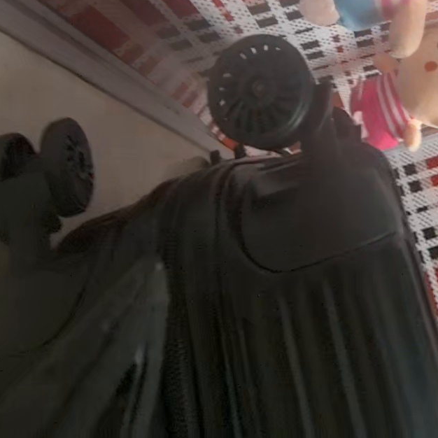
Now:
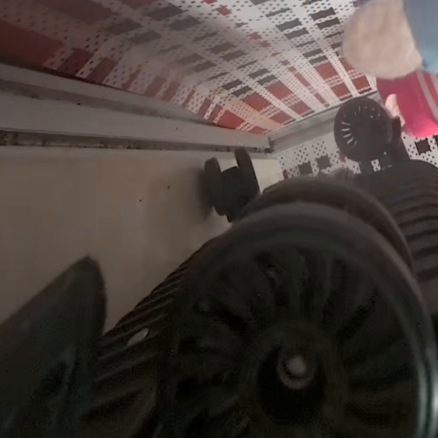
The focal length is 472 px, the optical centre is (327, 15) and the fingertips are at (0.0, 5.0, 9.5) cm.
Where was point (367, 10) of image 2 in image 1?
out of view
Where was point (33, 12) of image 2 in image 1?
[118, 9]
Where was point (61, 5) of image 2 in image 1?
[135, 7]
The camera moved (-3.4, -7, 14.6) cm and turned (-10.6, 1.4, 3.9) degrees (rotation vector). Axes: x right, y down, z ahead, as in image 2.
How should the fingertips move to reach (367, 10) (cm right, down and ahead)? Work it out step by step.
In image 1: out of view, so can't triangulate
Depth ≈ 15.1 cm
Right of the camera = (x - centre x) * depth / focal length = (367 - 327) * 15.1 / 472 = 1.3 cm
Down from the camera = (y - centre y) * depth / focal length = (10 - 15) * 15.1 / 472 = -0.2 cm
From the fingertips = (right, down, depth) - fingertips = (1.3, -0.2, 15.1) - (0.0, 5.0, 9.5) = (1.3, -5.2, 5.6) cm
If I closed now, would that point be between the fingertips? no
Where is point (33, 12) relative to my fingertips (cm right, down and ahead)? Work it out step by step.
In image 1: (118, 9)
Lens distortion: small
With the camera's turn undone = (118, 9) rotated by (10.6, -1.4, -3.9) degrees = (97, -65)
Parallax in y = -65 - 12 = -77 px
Pixels from centre = -65 - 15 = -80 px
Depth = (focal length * move down - pixels from centre * move ahead) / parallax = (472 * (-7) - (-80) * 14.6) / (-77) = (-3304 - (-1168)) / (-77) = -2136 / (-77) = 27.7 cm
Right of the camera = (x - centre x) * depth / focal length = (33 - 327) * 27.7 / 472 = -17.3 cm
Down from the camera = (y - centre y) * depth / focal length = (12 - 15) * 27.7 / 472 = -0.2 cm
From the fingertips = (right, down, depth) - fingertips = (-17.3, -0.2, 27.7) - (0.0, 5.0, 9.5) = (-17.3, -5.2, 18.2) cm
If I closed now, would that point be between the fingertips? no
